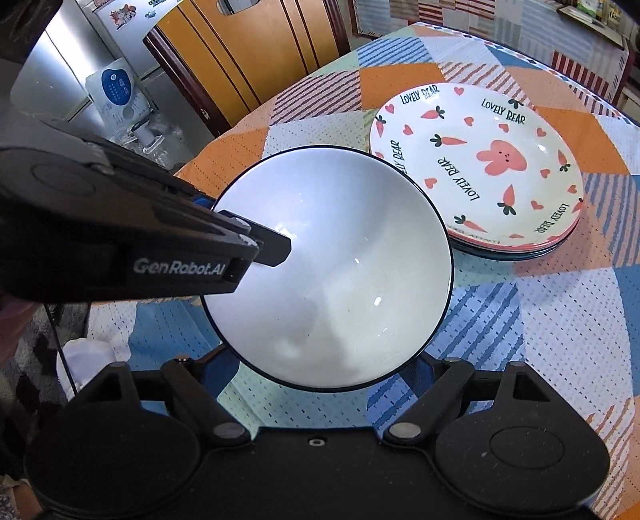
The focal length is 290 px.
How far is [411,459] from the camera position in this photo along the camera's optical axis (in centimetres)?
4.8

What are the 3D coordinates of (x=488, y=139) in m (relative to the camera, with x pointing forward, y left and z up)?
(0.231, -0.167, 0.133)

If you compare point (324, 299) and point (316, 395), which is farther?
point (316, 395)

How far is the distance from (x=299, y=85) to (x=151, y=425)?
46.0cm

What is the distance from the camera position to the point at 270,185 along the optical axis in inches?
5.47

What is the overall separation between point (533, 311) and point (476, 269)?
0.06 metres

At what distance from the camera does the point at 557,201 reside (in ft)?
0.60

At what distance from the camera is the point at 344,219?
0.15 meters

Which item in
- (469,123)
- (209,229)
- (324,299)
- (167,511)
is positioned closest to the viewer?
(167,511)

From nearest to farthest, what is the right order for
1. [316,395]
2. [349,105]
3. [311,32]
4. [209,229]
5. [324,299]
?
[209,229]
[324,299]
[316,395]
[349,105]
[311,32]

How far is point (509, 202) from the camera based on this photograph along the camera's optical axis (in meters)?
0.20

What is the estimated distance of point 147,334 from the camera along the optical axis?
259mm

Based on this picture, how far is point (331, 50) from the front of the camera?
0.53m

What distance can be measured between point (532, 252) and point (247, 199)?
0.18 metres

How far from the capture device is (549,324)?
0.589ft

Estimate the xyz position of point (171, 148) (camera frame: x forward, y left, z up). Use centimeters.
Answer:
(110.2, 62.9, 56.0)

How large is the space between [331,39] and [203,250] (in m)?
0.68

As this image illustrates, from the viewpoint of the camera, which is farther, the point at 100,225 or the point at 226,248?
the point at 226,248

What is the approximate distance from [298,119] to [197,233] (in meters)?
0.33

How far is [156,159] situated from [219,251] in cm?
129.2

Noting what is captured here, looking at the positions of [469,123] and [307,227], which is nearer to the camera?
[307,227]

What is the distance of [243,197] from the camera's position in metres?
0.14

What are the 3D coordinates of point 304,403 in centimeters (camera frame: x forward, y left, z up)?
(20.6, 0.9, -9.4)
